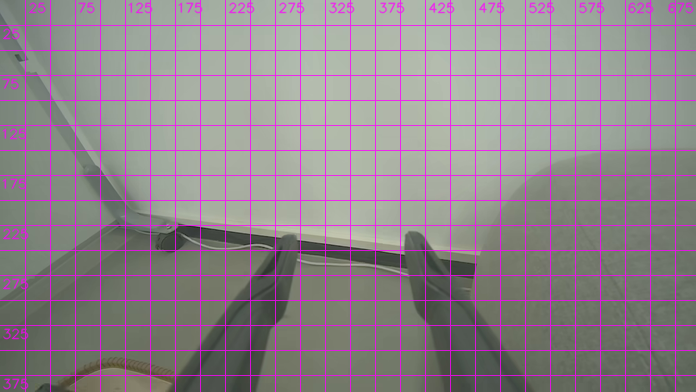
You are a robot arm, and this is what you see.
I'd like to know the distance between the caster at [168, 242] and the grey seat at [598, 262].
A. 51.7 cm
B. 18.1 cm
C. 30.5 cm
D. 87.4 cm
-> D
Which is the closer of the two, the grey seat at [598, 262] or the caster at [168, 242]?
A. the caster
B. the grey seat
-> B
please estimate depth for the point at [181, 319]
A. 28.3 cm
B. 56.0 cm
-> B
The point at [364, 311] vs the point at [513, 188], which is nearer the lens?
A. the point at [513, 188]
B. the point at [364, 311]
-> A
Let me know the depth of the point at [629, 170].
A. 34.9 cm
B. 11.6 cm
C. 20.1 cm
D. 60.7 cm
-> C
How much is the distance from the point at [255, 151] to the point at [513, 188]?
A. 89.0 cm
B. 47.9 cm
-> B
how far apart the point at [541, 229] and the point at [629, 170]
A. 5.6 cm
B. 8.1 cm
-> B
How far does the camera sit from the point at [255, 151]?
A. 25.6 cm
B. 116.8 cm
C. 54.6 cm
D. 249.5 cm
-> C
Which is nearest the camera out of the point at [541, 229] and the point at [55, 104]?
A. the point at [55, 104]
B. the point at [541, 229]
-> B
